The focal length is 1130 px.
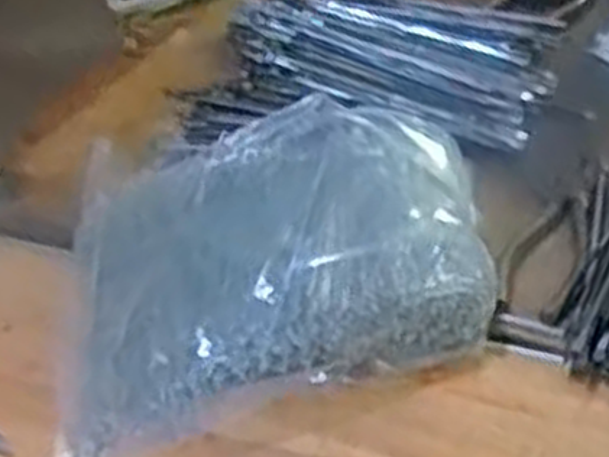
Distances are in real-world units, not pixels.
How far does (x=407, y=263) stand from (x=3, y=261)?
0.279m

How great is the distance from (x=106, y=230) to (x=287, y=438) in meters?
0.203

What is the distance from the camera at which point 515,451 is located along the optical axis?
54.0 centimetres

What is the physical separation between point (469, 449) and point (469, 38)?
36.2cm

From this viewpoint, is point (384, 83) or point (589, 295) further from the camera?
point (384, 83)

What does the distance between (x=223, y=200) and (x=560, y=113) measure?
9.46 inches

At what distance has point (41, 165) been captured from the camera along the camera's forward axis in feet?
2.656

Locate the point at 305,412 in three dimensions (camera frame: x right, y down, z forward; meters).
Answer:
(0.002, 0.092, 0.577)

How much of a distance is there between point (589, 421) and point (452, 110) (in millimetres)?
262

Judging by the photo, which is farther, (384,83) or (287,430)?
(384,83)

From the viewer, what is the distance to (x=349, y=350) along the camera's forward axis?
0.581 meters

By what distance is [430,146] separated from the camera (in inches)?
27.60

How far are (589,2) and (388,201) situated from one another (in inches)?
14.45

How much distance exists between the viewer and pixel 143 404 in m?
0.592

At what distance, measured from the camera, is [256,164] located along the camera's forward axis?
2.252 ft

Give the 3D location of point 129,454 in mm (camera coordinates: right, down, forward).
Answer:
(-83, 109, 573)

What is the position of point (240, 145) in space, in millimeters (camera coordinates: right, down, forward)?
(-38, -51, 697)

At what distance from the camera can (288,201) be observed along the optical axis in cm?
65.7

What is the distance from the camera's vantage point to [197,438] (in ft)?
1.878

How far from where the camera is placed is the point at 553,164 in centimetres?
70.1
